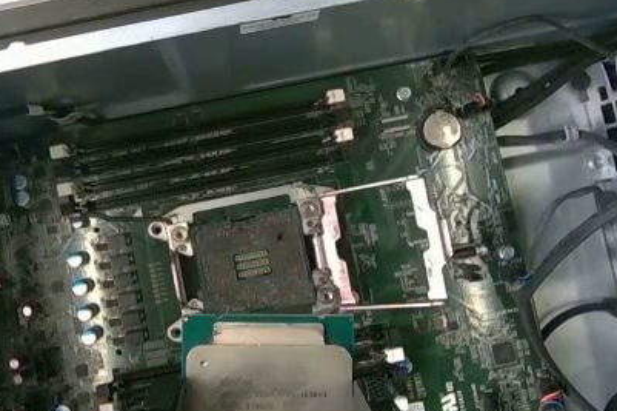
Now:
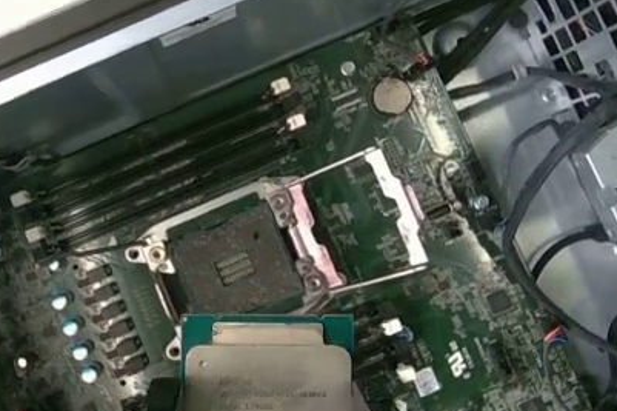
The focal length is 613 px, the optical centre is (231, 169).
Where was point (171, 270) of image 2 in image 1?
[190, 252]
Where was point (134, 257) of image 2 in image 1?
[156, 233]
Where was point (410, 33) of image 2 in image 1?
[472, 71]
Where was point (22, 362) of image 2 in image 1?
[27, 310]
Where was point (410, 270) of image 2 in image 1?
[425, 303]
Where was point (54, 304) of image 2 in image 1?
[69, 261]
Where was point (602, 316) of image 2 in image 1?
[602, 390]
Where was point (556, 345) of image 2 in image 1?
[550, 408]
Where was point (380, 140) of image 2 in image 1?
[421, 170]
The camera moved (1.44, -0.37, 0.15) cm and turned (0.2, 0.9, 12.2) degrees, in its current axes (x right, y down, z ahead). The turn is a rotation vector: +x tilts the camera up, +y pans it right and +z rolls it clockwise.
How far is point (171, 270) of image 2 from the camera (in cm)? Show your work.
In image 1: (190, 252)
Lens distortion: small
Without the rotation = (190, 252) rotated by (-0.2, -0.9, -12.2) degrees = (199, 262)
Disparity in x = 199 - 171 = 28 px
Pixels from centre = 199 - 231 = -32 px
Depth = (focal length · move right - pixels from centre · move ahead) / disparity = (613 · 1.44 - (-32) · 0.15) / 28 = (882.72 - (-4.8)) / 28 = 887.52 / 28 = 31.7 cm
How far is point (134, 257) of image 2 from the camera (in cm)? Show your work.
In image 1: (156, 233)
Lens distortion: small
Without the rotation = (156, 233) rotated by (-0.2, -0.9, -12.2) degrees = (162, 251)
Disparity in x = 162 - 134 = 28 px
Pixels from centre = 162 - 231 = -69 px
Depth = (focal length · move right - pixels from centre · move ahead) / disparity = (613 · 1.44 - (-69) · 0.15) / 28 = (882.72 - (-10.35)) / 28 = 893.07 / 28 = 31.9 cm
